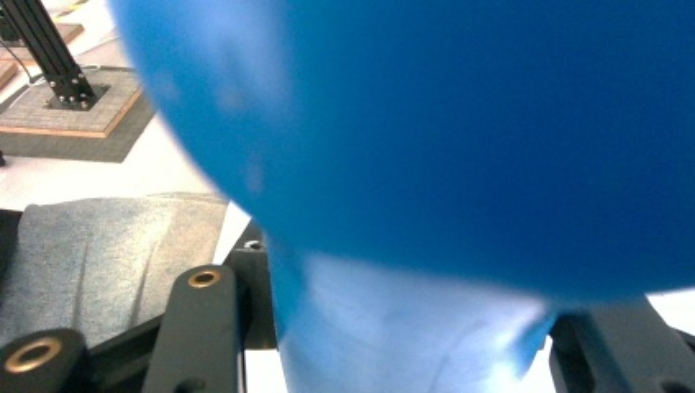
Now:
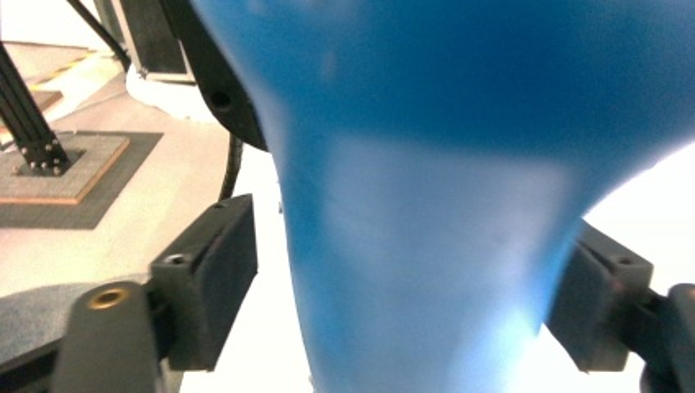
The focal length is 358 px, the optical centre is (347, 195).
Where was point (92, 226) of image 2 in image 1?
[120, 159]
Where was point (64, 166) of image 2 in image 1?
[91, 100]
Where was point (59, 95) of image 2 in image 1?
[81, 29]
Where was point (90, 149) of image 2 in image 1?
[115, 85]
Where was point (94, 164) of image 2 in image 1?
[118, 100]
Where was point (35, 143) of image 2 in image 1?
[62, 76]
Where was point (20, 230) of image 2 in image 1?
[56, 160]
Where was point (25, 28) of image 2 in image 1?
out of view
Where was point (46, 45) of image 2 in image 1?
out of view
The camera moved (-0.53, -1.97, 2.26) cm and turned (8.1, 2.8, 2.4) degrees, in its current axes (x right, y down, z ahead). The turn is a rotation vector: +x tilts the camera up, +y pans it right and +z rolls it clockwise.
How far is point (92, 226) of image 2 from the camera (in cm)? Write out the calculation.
Match in image 1: (120, 159)
Lens distortion: small
Corrected for the turn = (120, 159) rotated by (-8.1, -2.8, -2.4) degrees = (95, 220)
Parallax in y = 220 - 226 = -6 px, too small to triangulate
Estimated depth ≈ 109.5 cm
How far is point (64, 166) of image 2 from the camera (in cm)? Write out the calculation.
Match in image 1: (91, 100)
Lens distortion: small
Corrected for the turn = (91, 100) rotated by (-8.1, -2.8, -2.4) degrees = (68, 161)
Parallax in y = 161 - 166 = -5 px, too small to triangulate
Estimated depth ≈ 125.0 cm
